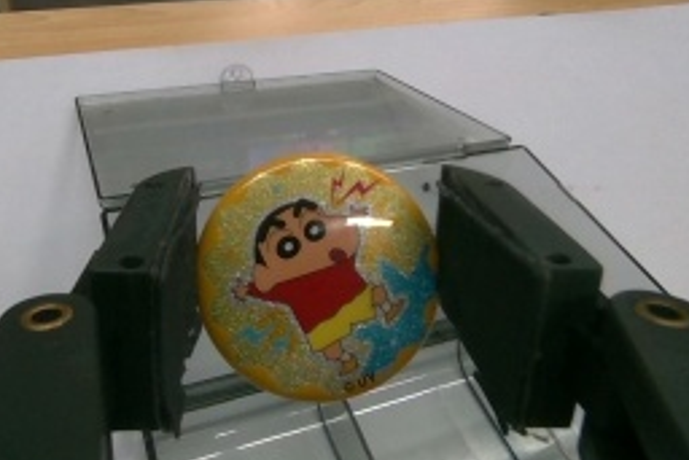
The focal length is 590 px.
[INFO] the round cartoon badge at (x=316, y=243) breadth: 3.7 centimeters
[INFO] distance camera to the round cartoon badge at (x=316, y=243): 9.1 centimeters
